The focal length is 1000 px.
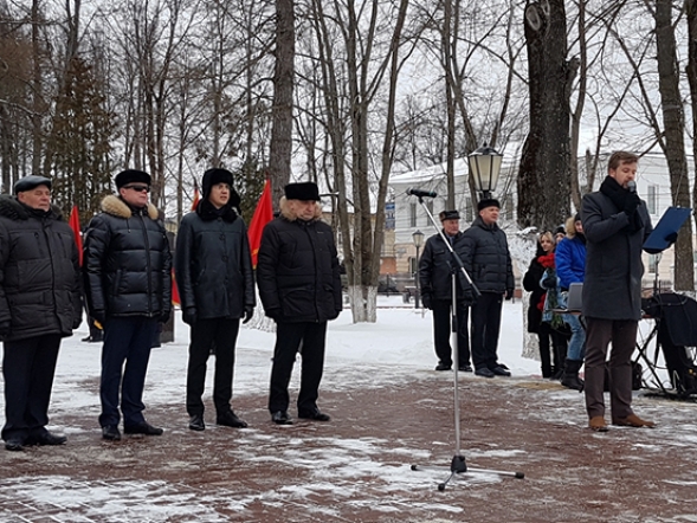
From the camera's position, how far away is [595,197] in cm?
775

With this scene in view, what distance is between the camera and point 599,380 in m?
7.82

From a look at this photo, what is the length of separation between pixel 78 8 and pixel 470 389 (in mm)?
30072

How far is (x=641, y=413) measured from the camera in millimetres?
8469

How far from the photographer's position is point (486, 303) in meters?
11.5

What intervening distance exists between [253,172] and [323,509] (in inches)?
1390

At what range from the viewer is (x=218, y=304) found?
750 centimetres

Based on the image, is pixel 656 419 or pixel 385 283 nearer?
pixel 656 419

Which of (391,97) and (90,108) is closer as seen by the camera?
(391,97)

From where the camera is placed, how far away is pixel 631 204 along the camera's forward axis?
24.6ft

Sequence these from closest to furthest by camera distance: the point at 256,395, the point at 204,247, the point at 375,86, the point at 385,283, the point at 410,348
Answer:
the point at 204,247 → the point at 256,395 → the point at 410,348 → the point at 375,86 → the point at 385,283

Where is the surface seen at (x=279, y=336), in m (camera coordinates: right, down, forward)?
(-0.55, 0.61, 8.06)

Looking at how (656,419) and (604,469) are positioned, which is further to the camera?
(656,419)

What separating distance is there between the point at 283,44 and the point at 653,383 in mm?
11065

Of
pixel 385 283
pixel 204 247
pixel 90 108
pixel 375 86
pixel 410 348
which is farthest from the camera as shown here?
pixel 385 283

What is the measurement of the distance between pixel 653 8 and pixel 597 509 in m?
17.7

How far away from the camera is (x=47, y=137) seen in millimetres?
26497

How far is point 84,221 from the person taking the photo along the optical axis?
32.6 meters

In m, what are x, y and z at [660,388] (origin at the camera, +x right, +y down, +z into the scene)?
(2.97, 1.21, 9.54)

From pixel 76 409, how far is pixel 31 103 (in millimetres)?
17769

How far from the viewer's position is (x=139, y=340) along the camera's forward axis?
24.2 feet

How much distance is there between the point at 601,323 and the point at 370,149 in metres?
26.5

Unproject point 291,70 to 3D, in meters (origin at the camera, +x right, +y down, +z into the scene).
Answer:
(-1.09, -3.66, 19.13)
